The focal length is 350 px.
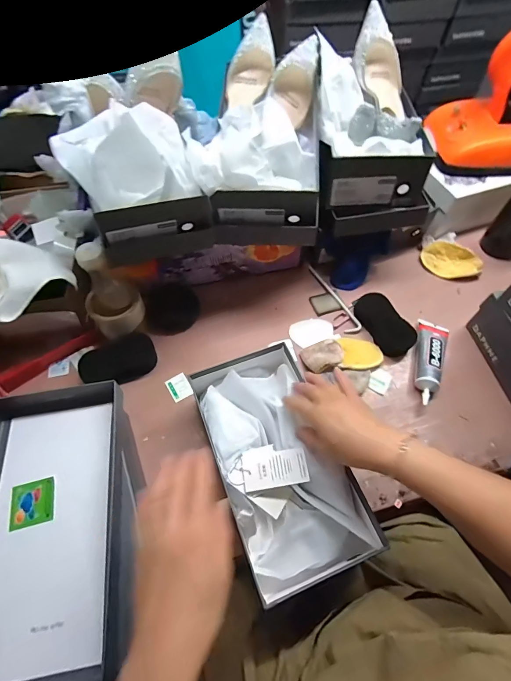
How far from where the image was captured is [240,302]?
0.71m

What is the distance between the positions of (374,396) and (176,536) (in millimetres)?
411

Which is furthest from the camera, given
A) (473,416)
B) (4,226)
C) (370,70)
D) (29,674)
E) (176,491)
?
(4,226)

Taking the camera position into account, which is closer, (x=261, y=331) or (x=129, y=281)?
(x=129, y=281)

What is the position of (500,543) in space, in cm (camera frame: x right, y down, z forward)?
(21.9, 18.1, 31.2)

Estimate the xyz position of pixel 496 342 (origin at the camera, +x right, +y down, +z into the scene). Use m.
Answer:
(0.402, 0.003, 0.585)

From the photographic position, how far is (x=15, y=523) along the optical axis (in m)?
0.40

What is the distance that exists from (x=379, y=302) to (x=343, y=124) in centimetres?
30.3

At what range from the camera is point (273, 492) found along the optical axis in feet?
1.47

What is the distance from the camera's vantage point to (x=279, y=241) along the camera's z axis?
564mm

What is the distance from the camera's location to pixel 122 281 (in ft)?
1.95

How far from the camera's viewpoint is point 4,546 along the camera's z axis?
1.327 ft

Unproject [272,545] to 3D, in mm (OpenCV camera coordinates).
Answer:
(22, 255, 435)

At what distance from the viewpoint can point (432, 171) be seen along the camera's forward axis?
0.70 metres

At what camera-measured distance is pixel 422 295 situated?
27.51 inches

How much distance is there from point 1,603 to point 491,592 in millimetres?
570

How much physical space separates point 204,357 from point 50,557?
35.5 cm

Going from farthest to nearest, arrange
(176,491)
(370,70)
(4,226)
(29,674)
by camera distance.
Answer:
1. (4,226)
2. (370,70)
3. (29,674)
4. (176,491)

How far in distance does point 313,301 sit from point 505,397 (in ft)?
1.19

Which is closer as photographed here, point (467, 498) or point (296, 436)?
point (467, 498)

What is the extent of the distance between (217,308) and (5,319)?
0.35m

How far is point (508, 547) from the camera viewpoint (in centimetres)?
30.9

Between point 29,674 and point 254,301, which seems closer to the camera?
point 29,674
